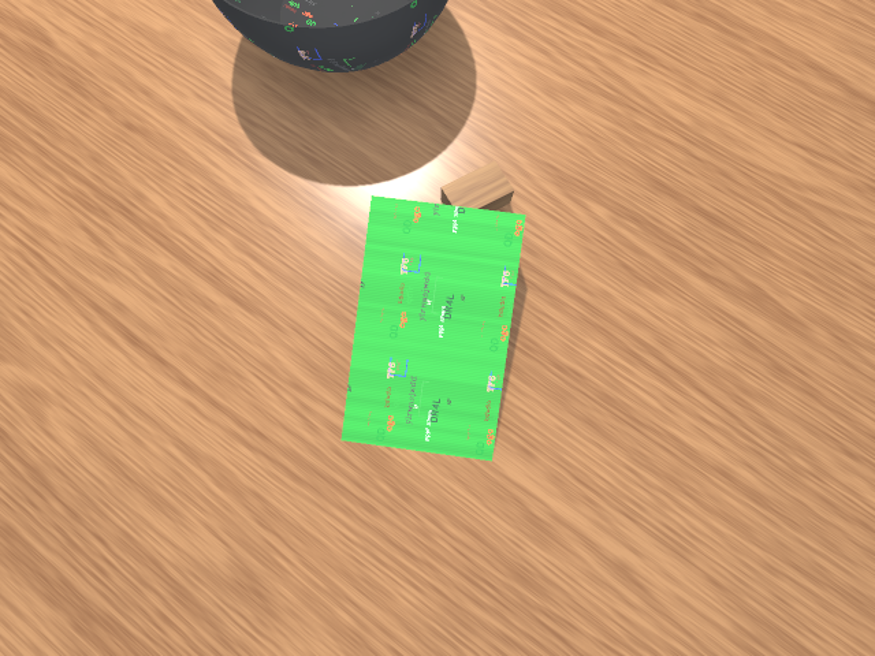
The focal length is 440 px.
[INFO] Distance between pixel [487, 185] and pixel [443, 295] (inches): 3.4 inches
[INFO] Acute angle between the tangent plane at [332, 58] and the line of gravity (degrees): 16°
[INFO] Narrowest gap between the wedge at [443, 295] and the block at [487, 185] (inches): 0.2 inches
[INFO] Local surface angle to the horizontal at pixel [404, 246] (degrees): 16°
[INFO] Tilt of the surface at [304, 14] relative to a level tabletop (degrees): 0°
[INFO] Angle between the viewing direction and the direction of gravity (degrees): 14°
